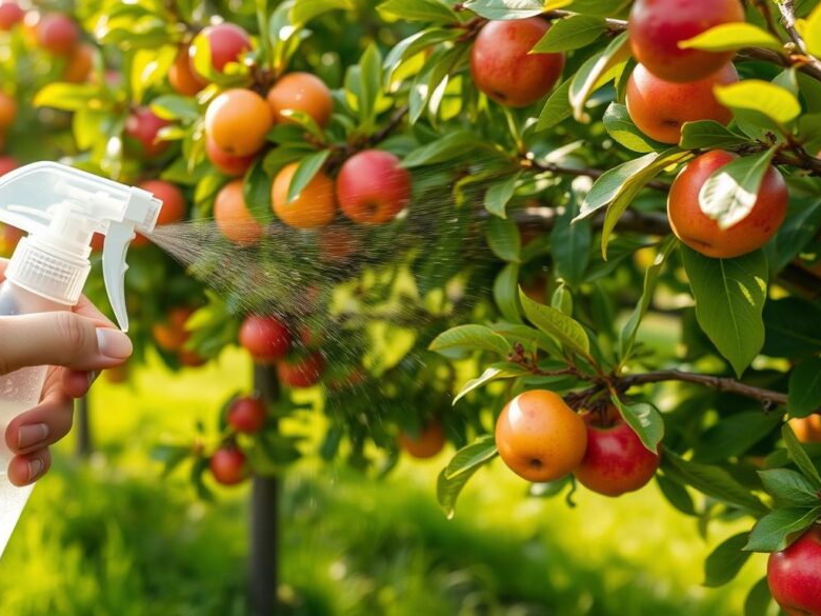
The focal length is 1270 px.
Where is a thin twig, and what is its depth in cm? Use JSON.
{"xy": [709, 383], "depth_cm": 81.3}
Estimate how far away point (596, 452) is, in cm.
77.1
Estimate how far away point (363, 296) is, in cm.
100.6
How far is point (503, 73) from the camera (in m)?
0.784
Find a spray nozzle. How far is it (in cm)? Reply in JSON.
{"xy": [68, 226], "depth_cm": 78.6}
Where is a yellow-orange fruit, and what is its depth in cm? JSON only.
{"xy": [540, 436], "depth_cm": 74.2}
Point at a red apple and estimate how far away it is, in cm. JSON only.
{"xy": [708, 226], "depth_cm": 67.2}
